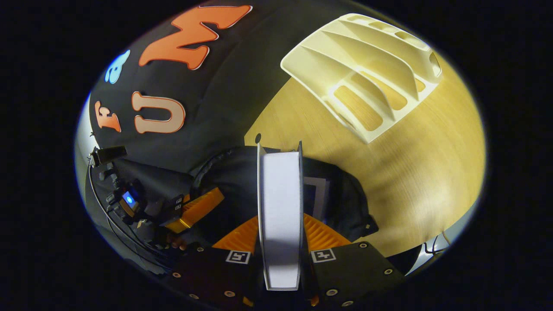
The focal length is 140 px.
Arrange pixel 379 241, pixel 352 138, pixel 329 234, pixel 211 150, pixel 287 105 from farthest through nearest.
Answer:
pixel 211 150, pixel 287 105, pixel 352 138, pixel 379 241, pixel 329 234

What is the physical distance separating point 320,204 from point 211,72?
0.594m

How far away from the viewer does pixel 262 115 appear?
0.689 m

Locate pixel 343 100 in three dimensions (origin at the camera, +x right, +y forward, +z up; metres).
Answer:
(0.172, 0.304, 0.173)

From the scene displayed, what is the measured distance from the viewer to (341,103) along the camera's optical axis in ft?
1.006

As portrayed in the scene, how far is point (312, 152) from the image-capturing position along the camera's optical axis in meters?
0.384

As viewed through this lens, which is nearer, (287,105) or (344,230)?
(344,230)

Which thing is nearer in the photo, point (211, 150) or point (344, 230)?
point (344, 230)

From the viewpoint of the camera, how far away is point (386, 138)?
0.210 m

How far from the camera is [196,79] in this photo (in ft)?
1.218

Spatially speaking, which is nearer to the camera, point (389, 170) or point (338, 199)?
point (389, 170)

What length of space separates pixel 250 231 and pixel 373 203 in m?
0.244

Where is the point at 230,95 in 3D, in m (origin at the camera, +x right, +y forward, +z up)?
(-0.206, 0.516, 0.313)

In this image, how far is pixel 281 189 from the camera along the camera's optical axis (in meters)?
0.110

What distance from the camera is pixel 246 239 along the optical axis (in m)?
0.092

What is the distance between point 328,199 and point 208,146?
0.781 meters

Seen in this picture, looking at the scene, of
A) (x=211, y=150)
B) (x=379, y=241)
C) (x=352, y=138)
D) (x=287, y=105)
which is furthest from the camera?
(x=211, y=150)

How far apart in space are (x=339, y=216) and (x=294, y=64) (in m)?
0.402

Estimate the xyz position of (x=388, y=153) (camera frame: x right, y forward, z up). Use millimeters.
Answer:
(216, 206, 13)

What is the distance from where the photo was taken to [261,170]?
0.386ft

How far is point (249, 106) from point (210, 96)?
205mm

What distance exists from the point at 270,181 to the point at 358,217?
22.3cm

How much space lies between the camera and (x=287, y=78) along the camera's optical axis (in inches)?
21.03
